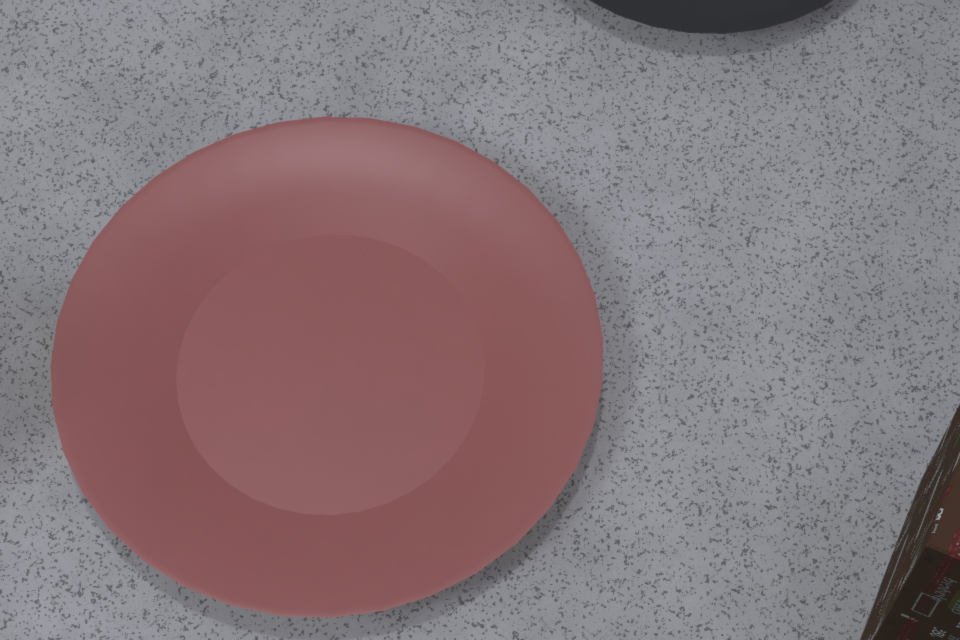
lens-to-spot at pixel column 216, row 133 distance: 77.5 cm.
the spot at pixel column 113, row 518–the plate @ column 327, row 367 distance: 9.5 cm.
the plate @ column 327, row 367 depth value: 72.7 cm.
the spot at pixel column 799, row 32 depth (from camera): 79.3 cm.
the spot at pixel column 113, row 518 depth (from camera): 68.6 cm.
depth at the spot at pixel column 315, row 284: 74.1 cm.
the spot at pixel column 924, row 183 camera distance: 76.3 cm.
